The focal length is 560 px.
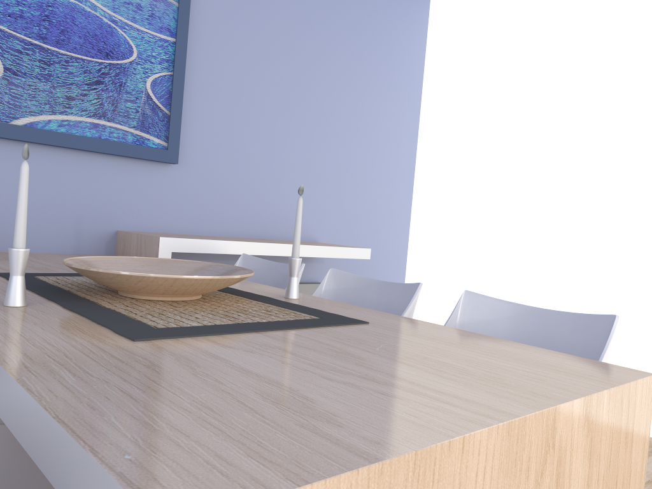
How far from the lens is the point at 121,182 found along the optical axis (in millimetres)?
2720

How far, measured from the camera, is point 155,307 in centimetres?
133

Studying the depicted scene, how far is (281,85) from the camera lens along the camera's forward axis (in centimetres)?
330

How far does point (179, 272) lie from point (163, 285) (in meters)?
0.38

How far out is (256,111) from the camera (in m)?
3.20

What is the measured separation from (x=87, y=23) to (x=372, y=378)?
90.7 inches

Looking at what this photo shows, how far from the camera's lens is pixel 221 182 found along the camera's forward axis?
309cm

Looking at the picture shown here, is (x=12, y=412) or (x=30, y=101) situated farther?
(x=30, y=101)

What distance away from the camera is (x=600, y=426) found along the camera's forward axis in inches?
36.0

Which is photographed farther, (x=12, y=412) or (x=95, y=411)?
(x=12, y=412)

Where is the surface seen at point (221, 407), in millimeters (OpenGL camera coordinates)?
(-124, -195, -673)

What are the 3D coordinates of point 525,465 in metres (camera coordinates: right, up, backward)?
(0.27, -0.29, -0.75)

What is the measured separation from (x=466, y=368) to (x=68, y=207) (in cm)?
216

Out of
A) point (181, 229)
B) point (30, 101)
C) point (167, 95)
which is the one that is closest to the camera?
point (30, 101)

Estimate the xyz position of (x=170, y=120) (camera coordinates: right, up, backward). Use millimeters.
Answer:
(-765, 611, -2786)

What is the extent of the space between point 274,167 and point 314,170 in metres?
0.31

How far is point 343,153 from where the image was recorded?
3676 mm

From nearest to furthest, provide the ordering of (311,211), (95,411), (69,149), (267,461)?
(267,461) < (95,411) < (69,149) < (311,211)

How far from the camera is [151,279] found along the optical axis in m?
1.30

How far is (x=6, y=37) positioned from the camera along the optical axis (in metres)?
2.29

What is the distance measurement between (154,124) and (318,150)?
3.66 ft

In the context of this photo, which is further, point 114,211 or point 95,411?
point 114,211

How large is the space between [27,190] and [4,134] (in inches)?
52.8
